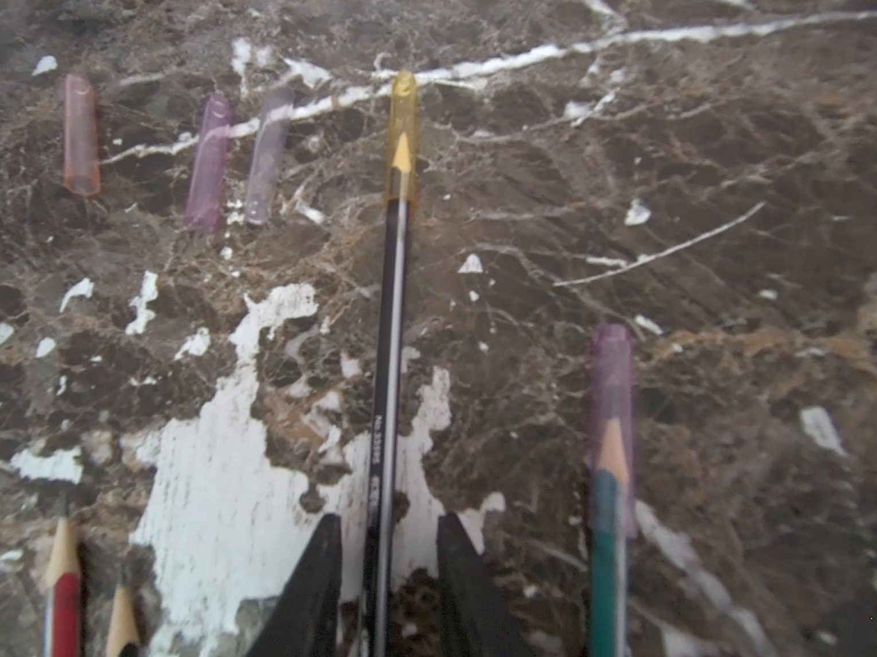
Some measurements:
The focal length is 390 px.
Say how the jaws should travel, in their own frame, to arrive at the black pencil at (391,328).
right: 0.001m, up: 0.037m, forward: 0.033m

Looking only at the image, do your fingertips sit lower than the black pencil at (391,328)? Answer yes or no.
yes

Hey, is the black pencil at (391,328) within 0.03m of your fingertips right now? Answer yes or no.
no

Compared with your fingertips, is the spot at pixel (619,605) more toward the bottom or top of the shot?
bottom

